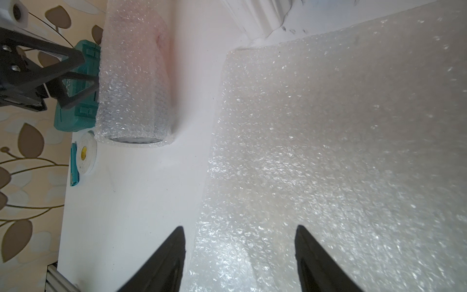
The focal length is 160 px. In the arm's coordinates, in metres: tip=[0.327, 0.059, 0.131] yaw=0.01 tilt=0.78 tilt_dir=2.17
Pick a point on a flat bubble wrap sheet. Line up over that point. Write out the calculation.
Flat bubble wrap sheet: at (328, 151)
Where the gripper would land: (285, 202)
Error right in the picture ≈ 0.052 m
Error up in the picture ≈ 0.056 m
Picture right, in the arm's axes = (cos(yaw), sin(yaw)) = (cos(0.01), sin(0.01)) = (1.000, 0.010)
Picture up, in the arm's axes = (-sin(yaw), cos(yaw)) = (-0.010, 1.000)
Move = error right * picture right + error up * picture up = 0.052 * (1.000, 0.010) + 0.056 * (-0.010, 1.000) = (0.051, 0.057) m
Target = tip + move = (0.327, 0.059) + (0.051, 0.057) = (0.378, 0.116) m
Distance to move = sqrt(0.051^2 + 0.057^2) = 0.076 m
Lined up before the move (within 0.02 m)? 0.076 >= 0.02, so no
